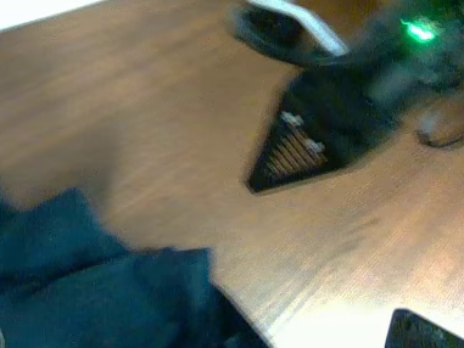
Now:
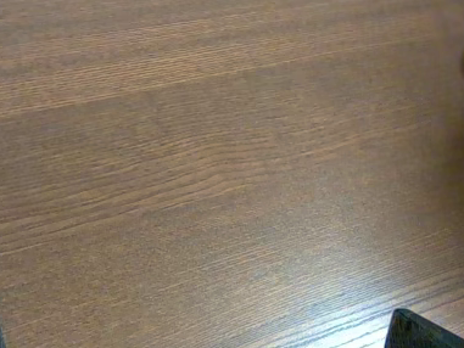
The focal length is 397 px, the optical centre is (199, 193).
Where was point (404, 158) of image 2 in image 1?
[145, 231]
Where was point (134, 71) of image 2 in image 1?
out of view
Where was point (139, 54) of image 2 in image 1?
out of view
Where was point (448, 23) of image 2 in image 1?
[162, 77]
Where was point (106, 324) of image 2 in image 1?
out of view
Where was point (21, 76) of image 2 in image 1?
out of view
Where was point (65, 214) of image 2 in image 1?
out of view
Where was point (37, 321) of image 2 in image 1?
out of view
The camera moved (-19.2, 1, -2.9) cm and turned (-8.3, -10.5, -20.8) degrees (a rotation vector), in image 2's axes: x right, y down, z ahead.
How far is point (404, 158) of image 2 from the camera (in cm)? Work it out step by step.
Same point in image 1: (145, 231)
Lens distortion: small
Corrected for the turn = (145, 231) rotated by (8.3, 10.5, 20.8) degrees = (217, 166)
Shift in x = 217 - 404 = -187 px
Pixels from centre = 217 - 199 = 18 px
Depth = (focal length * move right - pixels from centre * move ahead) / shift = (397 * (-19.2) - 18 * (-2.9)) / (-187) = (-7622.4 - (-52.2)) / (-187) = -7570.2 / (-187) = 40.5 cm
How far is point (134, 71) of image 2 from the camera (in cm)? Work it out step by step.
Same point in image 1: out of view, so can't triangulate
Depth: about 35.0 cm
